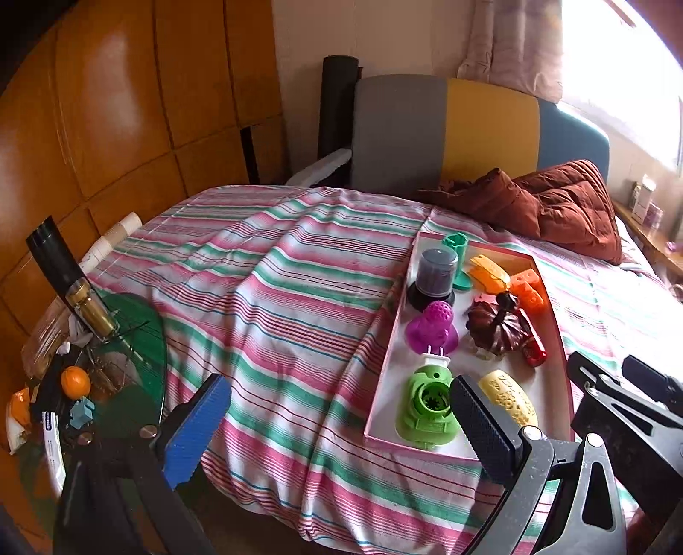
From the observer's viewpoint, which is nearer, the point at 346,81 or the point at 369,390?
the point at 369,390

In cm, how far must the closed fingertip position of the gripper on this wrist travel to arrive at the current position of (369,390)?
10.9

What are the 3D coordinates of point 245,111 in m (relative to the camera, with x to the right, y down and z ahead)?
(-0.435, -0.871, 0.932)

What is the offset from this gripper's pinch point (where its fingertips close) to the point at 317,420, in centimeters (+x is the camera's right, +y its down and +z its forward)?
(-1.8, 6.9, 7.7)

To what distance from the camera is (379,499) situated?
0.154 m

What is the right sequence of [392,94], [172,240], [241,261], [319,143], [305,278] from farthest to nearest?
[319,143]
[392,94]
[172,240]
[241,261]
[305,278]

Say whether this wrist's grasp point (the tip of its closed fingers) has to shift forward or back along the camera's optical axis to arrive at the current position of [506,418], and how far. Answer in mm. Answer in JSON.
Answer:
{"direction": "back", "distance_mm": 59}

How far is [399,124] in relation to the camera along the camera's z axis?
0.836 m

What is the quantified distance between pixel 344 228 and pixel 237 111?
0.962 m

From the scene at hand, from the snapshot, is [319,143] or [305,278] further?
[319,143]

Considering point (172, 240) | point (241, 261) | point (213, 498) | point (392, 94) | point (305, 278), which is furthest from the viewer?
point (392, 94)

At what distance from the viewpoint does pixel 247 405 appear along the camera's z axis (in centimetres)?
22.1

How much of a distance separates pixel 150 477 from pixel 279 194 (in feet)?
2.104

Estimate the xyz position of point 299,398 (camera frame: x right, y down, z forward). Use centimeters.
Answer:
(-3.6, 9.0, 22.4)

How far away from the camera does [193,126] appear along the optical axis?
72.0 cm

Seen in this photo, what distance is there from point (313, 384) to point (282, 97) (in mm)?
1521

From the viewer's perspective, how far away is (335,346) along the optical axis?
0.881 ft

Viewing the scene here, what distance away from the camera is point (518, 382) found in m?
0.210

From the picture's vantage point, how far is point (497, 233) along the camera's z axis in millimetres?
411

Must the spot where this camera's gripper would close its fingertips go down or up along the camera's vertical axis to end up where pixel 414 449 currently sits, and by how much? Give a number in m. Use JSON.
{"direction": "down", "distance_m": 0.070}

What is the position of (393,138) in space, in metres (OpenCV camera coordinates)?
(0.215, -0.631, 0.876)

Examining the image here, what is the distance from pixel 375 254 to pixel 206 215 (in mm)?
436

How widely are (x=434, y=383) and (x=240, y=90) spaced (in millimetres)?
1315

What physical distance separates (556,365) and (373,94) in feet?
3.568

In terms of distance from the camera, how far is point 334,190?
1.826ft

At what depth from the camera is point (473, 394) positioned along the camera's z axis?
0.089 metres
